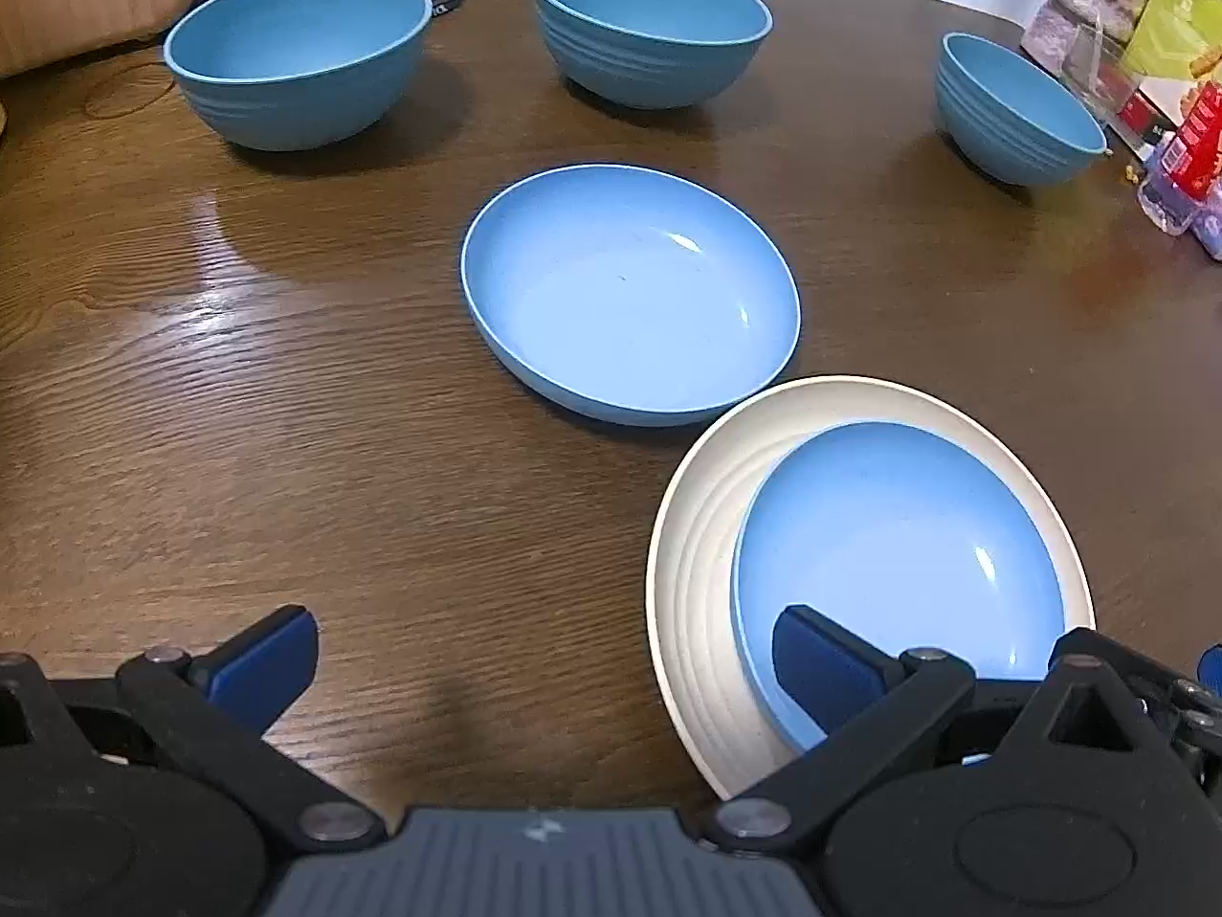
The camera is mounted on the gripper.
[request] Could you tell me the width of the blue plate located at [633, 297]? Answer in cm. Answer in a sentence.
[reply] The width of the blue plate located at [633, 297] is 14.7 centimetres.
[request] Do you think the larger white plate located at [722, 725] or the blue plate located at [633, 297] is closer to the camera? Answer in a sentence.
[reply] Of the two, the larger white plate located at [722, 725] and the blue plate located at [633, 297], the one nearest the camera is the larger white plate.
